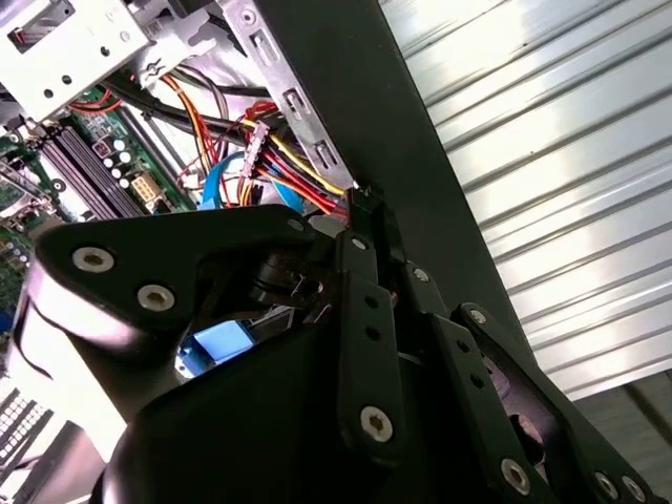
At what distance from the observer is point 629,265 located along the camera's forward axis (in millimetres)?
383

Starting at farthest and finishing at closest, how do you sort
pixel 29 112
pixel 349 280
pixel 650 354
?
1. pixel 650 354
2. pixel 29 112
3. pixel 349 280

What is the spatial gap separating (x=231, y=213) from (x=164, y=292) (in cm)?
3.5

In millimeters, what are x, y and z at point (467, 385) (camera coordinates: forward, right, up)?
(82, 26, -27)

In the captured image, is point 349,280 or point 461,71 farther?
point 461,71

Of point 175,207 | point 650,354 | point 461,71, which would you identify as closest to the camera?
point 461,71

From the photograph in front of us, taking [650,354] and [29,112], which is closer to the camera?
[29,112]

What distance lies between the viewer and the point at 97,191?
330mm

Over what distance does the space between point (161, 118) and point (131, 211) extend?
101mm

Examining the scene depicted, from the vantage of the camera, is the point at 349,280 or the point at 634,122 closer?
the point at 349,280

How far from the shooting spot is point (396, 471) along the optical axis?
2.60 inches

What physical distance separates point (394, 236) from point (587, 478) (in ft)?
0.282

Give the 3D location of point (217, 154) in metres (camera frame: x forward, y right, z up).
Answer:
(0.263, -0.074, 0.060)

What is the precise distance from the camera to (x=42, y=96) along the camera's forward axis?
16.1 centimetres

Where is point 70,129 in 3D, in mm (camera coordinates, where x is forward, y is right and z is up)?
(305, -196, 89)

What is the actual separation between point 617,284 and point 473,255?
0.993 ft

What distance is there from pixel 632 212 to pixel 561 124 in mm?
111

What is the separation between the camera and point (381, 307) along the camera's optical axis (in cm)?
9.4

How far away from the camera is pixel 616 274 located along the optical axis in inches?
15.29

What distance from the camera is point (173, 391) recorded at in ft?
0.212

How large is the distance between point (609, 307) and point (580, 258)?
0.068 m

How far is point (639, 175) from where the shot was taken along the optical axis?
1.128 ft

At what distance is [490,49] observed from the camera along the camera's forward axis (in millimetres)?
299
